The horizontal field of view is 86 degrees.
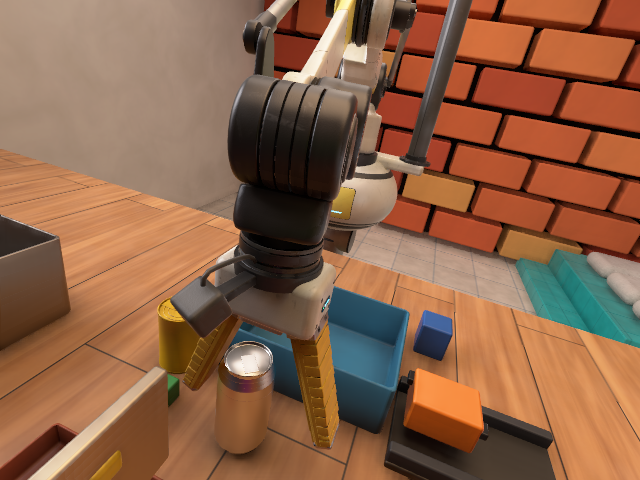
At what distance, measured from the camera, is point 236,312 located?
0.873 feet

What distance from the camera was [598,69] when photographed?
8.970ft

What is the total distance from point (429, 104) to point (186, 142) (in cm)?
260.2

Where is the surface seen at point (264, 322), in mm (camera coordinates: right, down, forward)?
(-42, 63, 260)

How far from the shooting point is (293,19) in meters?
3.408

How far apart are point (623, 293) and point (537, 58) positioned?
6.450 feet

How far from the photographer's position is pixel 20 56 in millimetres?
1686

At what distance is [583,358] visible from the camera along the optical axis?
653 mm

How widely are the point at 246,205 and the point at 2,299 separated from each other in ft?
1.366

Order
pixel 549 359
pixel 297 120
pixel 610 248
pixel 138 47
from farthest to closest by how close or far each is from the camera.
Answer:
pixel 610 248 → pixel 138 47 → pixel 549 359 → pixel 297 120

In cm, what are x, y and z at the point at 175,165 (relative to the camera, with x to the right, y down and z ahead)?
(-124.8, -64.3, 294.2)

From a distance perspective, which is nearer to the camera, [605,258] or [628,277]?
[628,277]

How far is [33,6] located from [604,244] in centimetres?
445.0

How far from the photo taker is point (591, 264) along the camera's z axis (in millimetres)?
2938

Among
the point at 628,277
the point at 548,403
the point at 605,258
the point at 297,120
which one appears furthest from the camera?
the point at 605,258

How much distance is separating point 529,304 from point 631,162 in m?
1.486

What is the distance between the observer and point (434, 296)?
2.520 ft

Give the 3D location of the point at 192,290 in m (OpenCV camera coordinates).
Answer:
(-0.074, 0.029, 0.199)

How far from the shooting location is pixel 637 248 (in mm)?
3110

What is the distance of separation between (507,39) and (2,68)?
11.275 feet

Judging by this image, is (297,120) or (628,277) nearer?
(297,120)

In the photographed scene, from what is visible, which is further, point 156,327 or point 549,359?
point 549,359

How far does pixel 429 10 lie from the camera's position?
3097 millimetres
